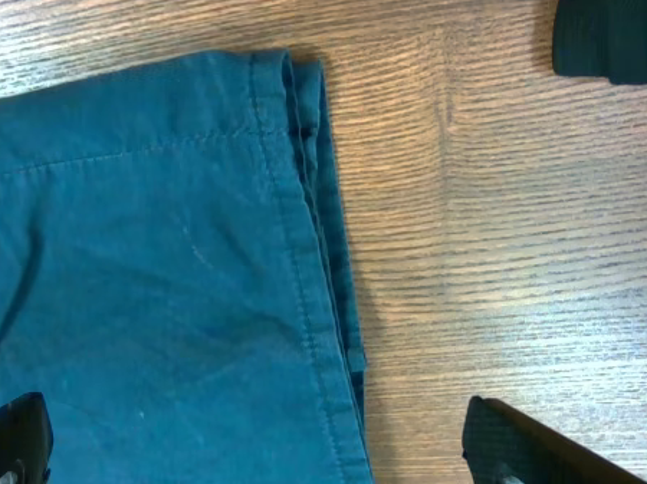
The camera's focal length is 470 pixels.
With respect to the gripper tips, the lateral displacement of the fabric seen at <81, 249> is 73 mm left.
Only counting the approach direction, the fabric seen at <81, 249> is forward of the fingertip plane by 92 mm.
